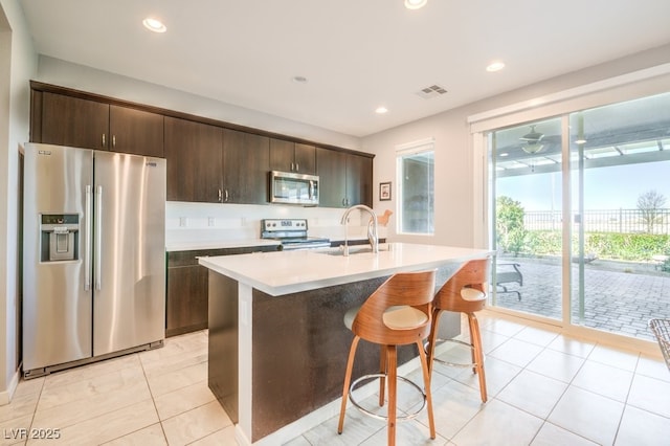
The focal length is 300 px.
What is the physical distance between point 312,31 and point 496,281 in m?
3.48

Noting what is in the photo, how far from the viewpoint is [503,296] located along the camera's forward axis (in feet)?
12.2

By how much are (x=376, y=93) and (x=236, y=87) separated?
5.46 ft

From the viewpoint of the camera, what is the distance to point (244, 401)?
4.94 feet

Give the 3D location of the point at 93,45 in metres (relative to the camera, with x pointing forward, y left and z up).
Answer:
(2.63, 2.14, 1.58)

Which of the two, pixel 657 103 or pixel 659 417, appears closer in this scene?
pixel 659 417

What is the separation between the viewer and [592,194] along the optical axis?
119 inches

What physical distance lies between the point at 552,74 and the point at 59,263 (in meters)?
4.84

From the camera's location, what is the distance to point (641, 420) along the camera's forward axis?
1728mm

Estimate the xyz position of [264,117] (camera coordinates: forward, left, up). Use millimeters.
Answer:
(4266, 1019, 1518)

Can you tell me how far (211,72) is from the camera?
3.10 m

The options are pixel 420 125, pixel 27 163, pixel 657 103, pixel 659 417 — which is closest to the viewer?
pixel 659 417

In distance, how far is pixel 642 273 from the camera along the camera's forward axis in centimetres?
279

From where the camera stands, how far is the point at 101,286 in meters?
2.43

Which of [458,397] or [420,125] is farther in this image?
[420,125]

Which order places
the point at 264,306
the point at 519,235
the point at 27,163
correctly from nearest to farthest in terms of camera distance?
the point at 264,306 → the point at 27,163 → the point at 519,235

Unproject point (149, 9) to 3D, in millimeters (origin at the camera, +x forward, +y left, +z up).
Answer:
(2180, 1370, 1570)

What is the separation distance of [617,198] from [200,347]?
13.9 feet

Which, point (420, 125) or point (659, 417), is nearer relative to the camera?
point (659, 417)

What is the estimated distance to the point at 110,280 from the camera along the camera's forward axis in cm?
247

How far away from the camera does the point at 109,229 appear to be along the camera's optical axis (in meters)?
2.46

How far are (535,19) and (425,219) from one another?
2.75 m

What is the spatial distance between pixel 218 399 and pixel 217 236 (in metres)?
2.28
